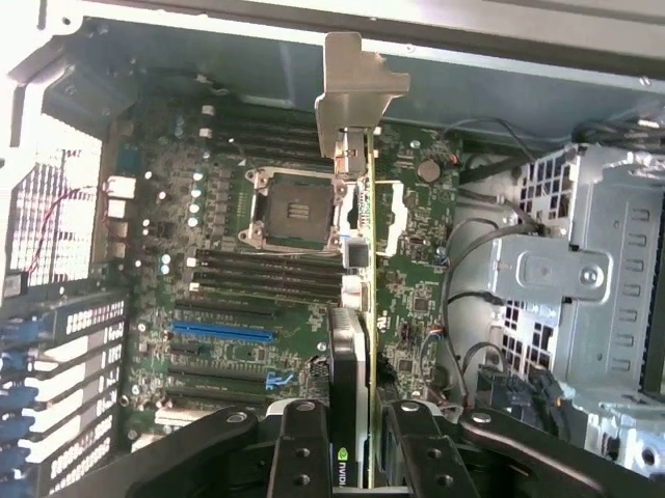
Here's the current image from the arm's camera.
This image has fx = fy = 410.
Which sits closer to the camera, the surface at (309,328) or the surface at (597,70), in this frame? the surface at (597,70)
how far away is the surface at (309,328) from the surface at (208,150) 18.5 centimeters
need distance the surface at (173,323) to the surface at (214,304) 4.0 centimeters
